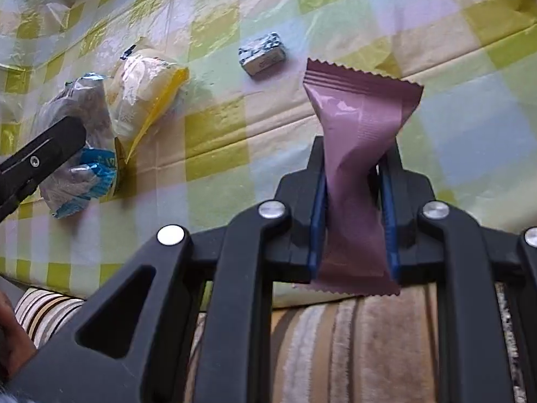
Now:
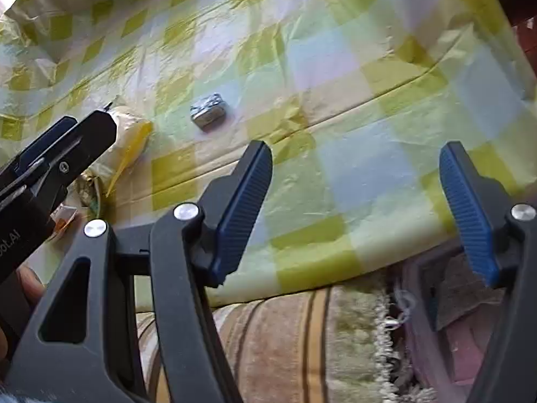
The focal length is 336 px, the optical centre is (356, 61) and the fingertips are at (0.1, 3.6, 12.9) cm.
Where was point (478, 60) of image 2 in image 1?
out of view
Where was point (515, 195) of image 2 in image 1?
out of view
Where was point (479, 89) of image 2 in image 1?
out of view
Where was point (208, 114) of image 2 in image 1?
[263, 58]
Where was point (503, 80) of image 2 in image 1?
out of view
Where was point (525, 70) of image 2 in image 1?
out of view
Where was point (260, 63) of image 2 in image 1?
out of view
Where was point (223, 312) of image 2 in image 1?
[308, 324]
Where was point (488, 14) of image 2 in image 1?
out of view
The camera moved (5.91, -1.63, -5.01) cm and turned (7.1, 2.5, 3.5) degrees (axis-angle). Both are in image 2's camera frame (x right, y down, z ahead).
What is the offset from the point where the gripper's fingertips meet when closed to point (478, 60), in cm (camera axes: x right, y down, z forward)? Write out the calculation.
Match in image 1: out of view, so can't triangulate
Depth ~ 23.4 cm
Right of the camera ~ 8.9 cm
Down from the camera ~ -0.1 cm
From the fingertips = (right, down, depth) - fingertips = (8.9, -0.1, 23.4) - (0.1, 3.6, 12.9) = (8.8, -3.7, 10.5) cm
Would the fingertips close on that exact spot? no
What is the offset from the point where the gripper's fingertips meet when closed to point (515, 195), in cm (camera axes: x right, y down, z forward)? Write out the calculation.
Match in image 1: out of view, so can't triangulate
Depth ~ 19.0 cm
Right of the camera ~ 10.5 cm
Down from the camera ~ 8.8 cm
From the fingertips = (right, down, depth) - fingertips = (10.5, 8.8, 19.0) - (0.1, 3.6, 12.9) = (10.4, 5.2, 6.1) cm
Would the fingertips close on that exact spot? no
